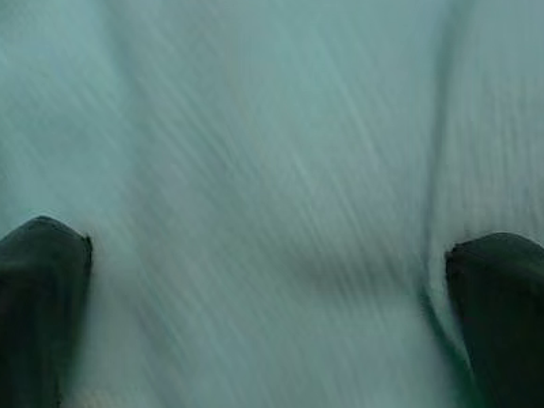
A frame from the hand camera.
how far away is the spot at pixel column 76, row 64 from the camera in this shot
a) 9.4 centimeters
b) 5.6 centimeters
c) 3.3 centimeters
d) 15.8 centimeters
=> a) 9.4 centimeters
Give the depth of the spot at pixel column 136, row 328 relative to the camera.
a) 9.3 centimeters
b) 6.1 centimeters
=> a) 9.3 centimeters
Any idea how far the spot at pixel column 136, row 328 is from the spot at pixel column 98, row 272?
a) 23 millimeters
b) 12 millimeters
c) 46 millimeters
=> b) 12 millimeters
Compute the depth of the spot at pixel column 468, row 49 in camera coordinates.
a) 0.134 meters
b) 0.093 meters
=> b) 0.093 meters
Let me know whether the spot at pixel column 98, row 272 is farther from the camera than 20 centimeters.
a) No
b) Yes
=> a) No
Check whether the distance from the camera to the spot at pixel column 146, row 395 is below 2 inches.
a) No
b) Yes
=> a) No
